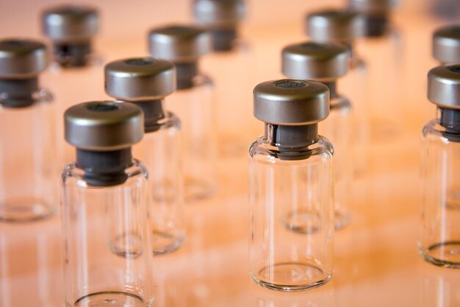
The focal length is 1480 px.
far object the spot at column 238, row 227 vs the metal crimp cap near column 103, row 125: the spot at column 238, row 227
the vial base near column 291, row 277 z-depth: 270 mm
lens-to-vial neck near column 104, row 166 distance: 251 mm
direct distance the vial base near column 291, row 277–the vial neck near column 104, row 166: 42 mm
